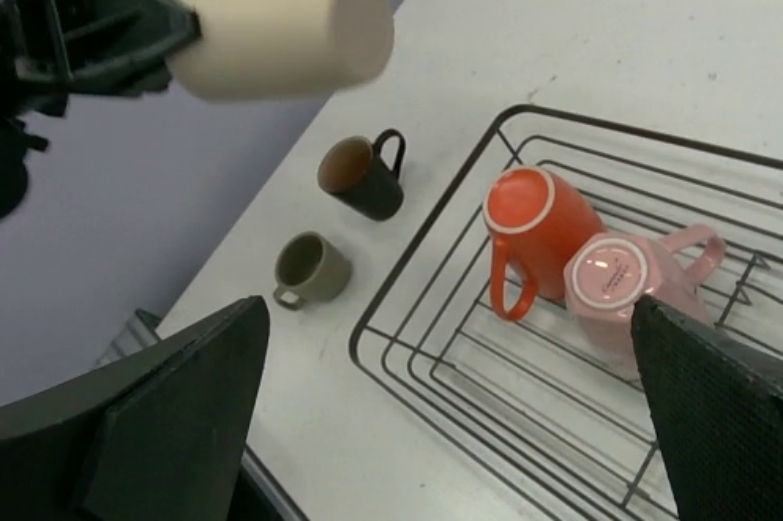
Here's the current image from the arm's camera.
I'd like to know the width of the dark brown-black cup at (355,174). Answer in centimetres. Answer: 8.5
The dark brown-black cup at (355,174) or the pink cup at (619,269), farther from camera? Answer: dark brown-black cup
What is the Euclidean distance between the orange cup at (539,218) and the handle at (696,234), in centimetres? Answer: 10.6
